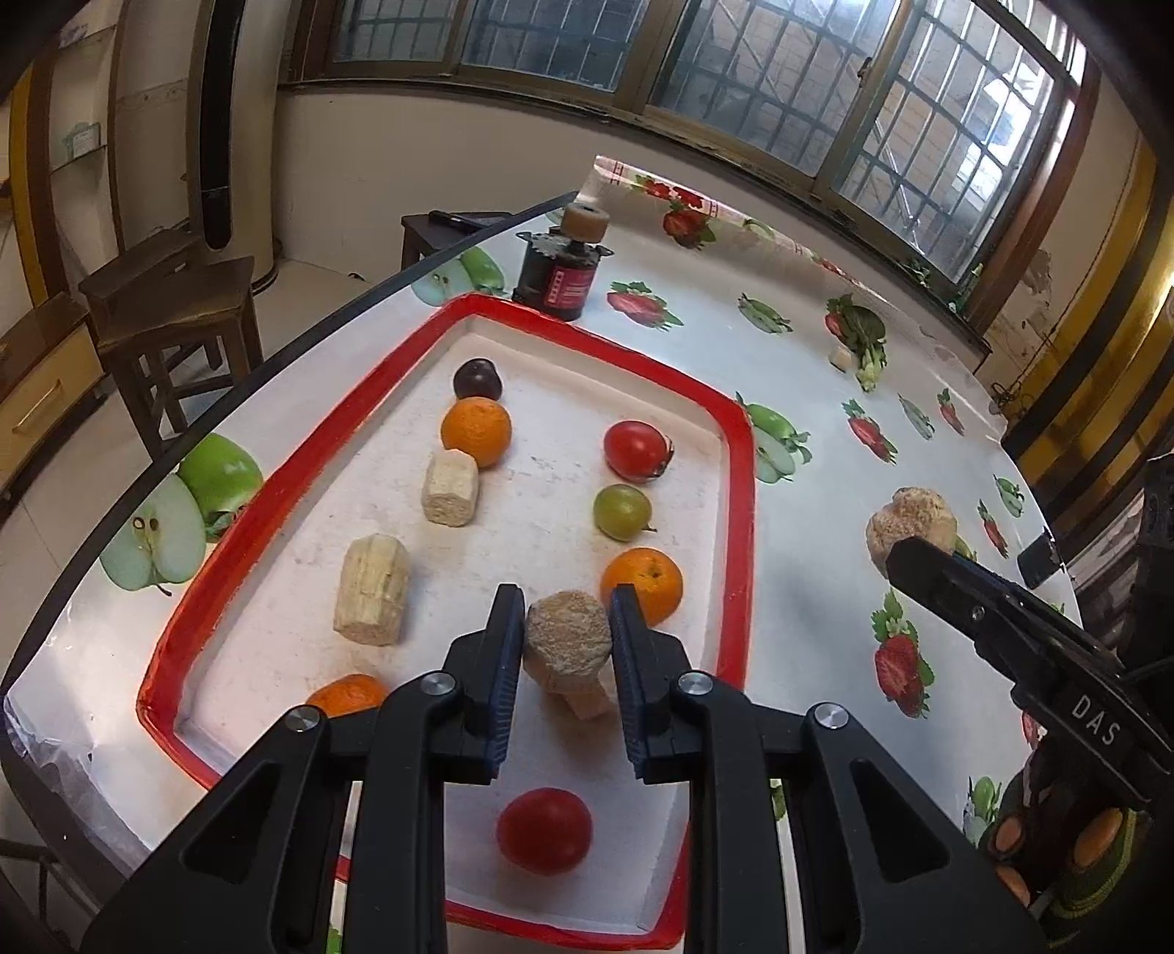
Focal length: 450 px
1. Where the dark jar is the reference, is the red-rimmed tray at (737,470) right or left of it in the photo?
right
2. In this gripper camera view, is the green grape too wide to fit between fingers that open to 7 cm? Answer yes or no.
No
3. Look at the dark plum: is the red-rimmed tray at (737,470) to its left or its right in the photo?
right
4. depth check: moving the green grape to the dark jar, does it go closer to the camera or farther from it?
farther
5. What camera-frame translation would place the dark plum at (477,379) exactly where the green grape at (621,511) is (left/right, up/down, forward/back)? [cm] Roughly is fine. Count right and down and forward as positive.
+7, +7, -3
